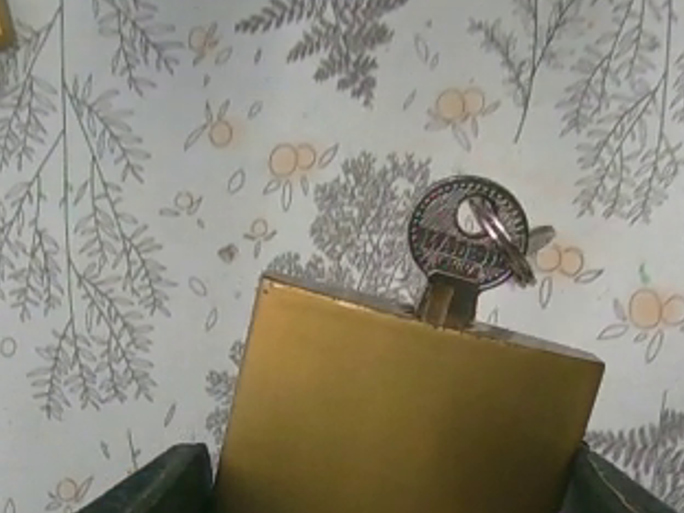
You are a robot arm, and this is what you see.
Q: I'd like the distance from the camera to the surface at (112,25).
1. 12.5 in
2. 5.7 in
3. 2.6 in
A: 1. 12.5 in
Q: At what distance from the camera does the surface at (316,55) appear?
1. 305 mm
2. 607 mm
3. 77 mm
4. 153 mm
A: 1. 305 mm
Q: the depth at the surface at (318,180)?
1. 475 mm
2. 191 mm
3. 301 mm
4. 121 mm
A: 3. 301 mm
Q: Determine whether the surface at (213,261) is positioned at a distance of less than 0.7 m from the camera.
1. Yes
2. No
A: 1. Yes
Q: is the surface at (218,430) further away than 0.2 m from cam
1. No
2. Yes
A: 2. Yes
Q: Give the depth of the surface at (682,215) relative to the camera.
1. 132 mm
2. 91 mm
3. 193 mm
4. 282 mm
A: 4. 282 mm
